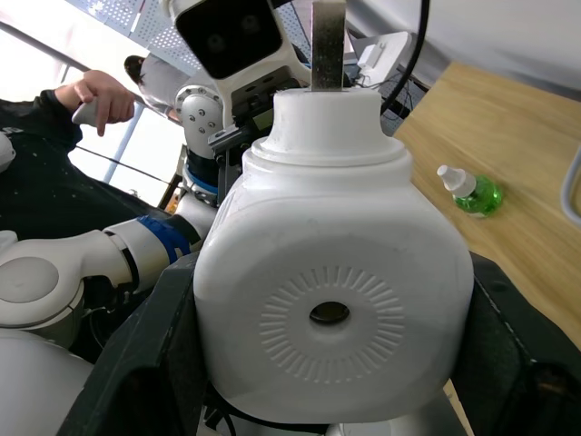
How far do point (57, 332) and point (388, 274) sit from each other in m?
0.253

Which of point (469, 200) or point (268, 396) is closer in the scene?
point (268, 396)

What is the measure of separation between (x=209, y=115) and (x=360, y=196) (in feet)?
0.814

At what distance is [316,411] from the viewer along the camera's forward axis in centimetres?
8.0

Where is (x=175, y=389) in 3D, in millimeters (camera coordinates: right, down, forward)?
(-20, 30, 62)

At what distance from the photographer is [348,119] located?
0.217 ft

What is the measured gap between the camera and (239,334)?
2.89 inches

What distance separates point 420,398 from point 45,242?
287 mm

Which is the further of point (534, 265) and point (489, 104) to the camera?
point (489, 104)

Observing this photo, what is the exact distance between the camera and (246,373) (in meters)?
0.077

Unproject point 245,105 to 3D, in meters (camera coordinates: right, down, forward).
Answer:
(-0.024, -0.058, 0.181)

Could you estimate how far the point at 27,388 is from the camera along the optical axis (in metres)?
0.190

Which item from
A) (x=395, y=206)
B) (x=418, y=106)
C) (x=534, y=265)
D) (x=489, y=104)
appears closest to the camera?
(x=395, y=206)

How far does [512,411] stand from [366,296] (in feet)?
0.103

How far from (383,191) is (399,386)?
1.72 inches

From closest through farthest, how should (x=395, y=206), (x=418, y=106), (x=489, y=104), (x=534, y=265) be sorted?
(x=395, y=206) < (x=534, y=265) < (x=489, y=104) < (x=418, y=106)

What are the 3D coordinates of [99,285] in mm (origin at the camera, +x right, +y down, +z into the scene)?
(-150, 51, 275)

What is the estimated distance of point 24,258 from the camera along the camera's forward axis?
0.812ft

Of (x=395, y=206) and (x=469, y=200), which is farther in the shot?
(x=469, y=200)

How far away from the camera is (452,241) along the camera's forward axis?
0.068 meters

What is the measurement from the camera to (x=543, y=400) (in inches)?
2.29

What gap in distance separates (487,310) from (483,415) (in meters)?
0.022

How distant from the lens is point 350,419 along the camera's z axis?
0.081 meters
